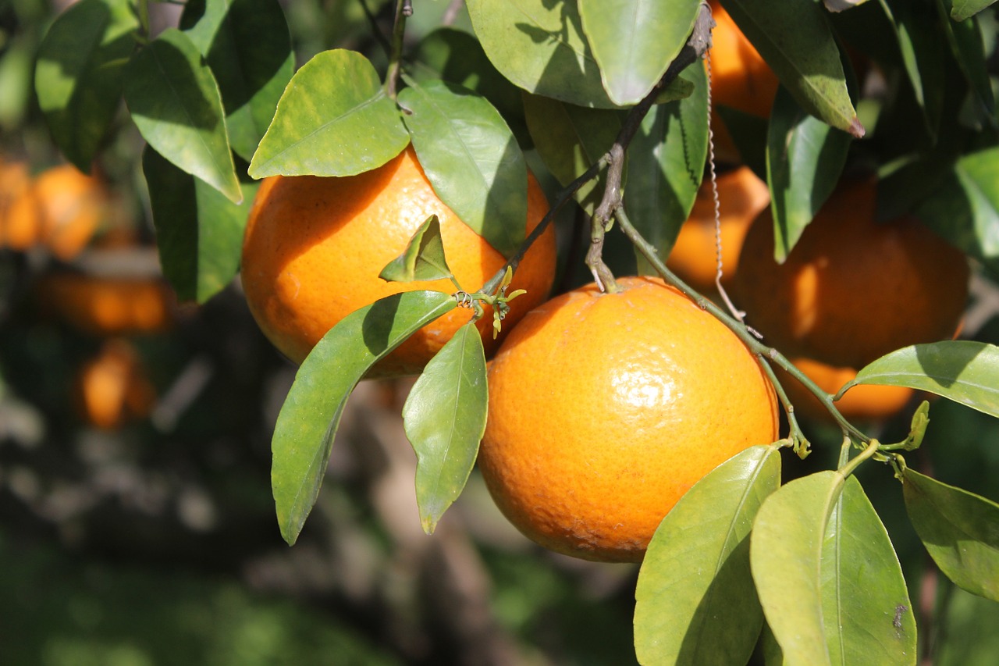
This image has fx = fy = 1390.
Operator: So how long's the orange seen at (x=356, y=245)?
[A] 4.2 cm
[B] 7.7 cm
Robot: B
